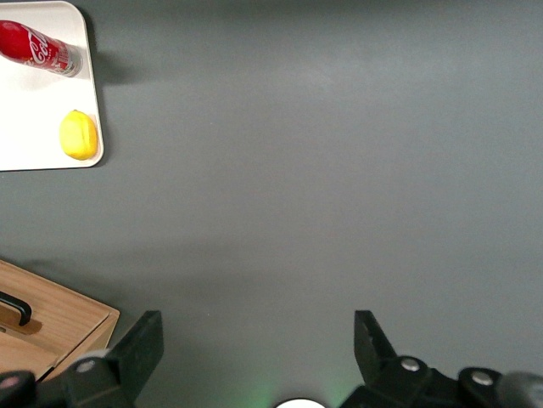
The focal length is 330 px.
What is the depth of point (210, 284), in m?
0.629
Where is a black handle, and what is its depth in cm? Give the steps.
Pixel: (8, 299)
Endpoints: (6, 293), (29, 320)
Size in pixels = sqrt((29 - 6)**2 + (320 - 293)**2) = 35 px
True size ~ 5.8 cm
Distance = focal length * true size / size in pixels = 330 * 5.8 / 35 = 54.7 cm
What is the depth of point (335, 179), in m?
0.593
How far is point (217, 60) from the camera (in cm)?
55.1
